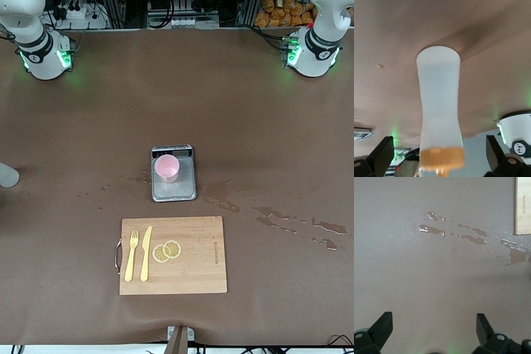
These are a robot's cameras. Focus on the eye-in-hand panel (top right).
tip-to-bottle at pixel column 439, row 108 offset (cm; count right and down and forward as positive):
(0, -2, 3)
